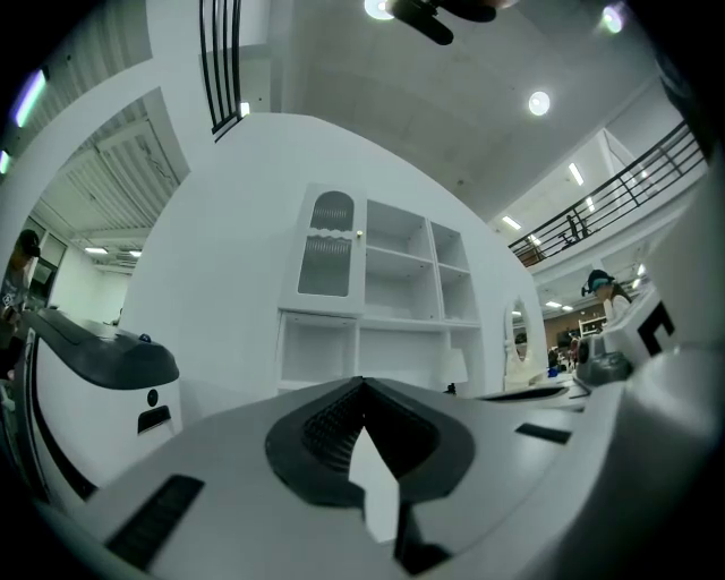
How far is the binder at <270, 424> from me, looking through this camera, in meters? I don't see the binder anywhere in the frame.
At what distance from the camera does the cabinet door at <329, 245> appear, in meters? 0.677 m.
